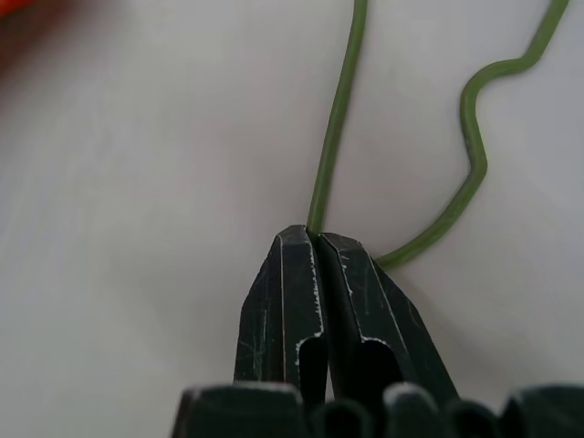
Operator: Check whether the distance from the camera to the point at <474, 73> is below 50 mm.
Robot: no
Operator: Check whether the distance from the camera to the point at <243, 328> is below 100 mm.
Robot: yes
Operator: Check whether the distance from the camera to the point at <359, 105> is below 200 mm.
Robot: yes
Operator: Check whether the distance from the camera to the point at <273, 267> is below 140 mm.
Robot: yes
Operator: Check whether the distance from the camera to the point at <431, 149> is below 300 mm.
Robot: yes
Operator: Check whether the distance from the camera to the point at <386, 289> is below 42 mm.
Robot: no
